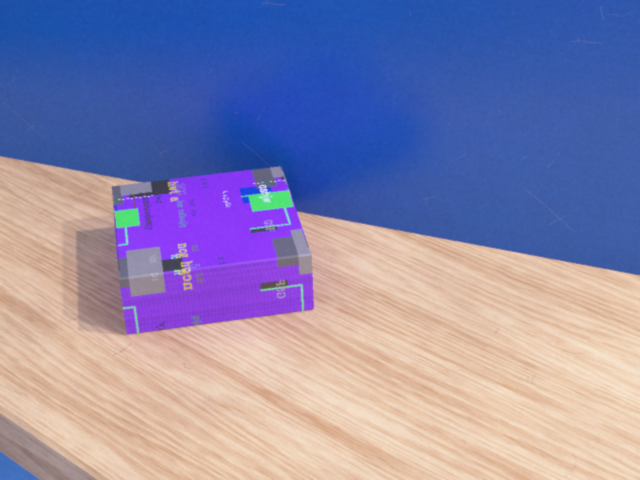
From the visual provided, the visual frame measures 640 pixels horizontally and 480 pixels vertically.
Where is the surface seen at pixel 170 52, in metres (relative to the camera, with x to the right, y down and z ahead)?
(-0.079, -0.099, 0.628)

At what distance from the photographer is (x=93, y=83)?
0.66 metres

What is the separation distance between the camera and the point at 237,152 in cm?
64.3

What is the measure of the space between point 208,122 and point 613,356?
0.819 ft

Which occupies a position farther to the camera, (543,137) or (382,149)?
(382,149)

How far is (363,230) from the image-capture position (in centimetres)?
62.9

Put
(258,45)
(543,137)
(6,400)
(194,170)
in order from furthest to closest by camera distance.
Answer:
1. (194,170)
2. (258,45)
3. (543,137)
4. (6,400)

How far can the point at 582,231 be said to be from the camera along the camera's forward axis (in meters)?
0.58

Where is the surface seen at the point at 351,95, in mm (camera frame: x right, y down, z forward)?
(16, -73, 597)

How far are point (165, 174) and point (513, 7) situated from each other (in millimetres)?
230

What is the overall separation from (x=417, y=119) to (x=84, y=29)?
0.19 m

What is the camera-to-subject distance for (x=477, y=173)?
591mm

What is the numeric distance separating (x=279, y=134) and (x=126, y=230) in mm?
103

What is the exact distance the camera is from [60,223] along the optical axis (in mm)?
645

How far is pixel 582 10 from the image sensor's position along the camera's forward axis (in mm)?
528

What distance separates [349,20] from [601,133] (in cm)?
13.2

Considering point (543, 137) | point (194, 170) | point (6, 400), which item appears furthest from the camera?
point (194, 170)

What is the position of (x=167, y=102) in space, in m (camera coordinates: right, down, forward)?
(-0.083, -0.075, 0.645)

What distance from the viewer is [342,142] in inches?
24.15

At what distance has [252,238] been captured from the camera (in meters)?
0.56

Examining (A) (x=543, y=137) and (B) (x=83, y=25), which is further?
(B) (x=83, y=25)

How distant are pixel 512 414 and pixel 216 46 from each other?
0.25 m

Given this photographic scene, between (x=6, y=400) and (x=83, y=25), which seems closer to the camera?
(x=6, y=400)
